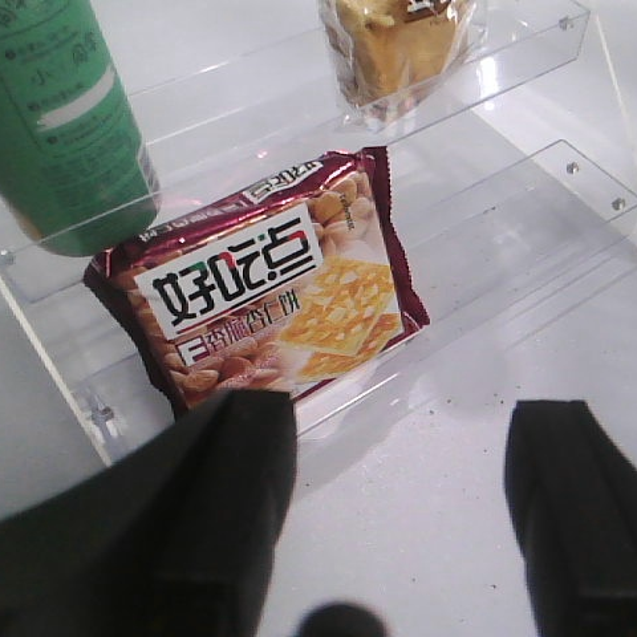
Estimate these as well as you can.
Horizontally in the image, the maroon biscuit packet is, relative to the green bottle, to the right.
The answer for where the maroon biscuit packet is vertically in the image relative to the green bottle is down.
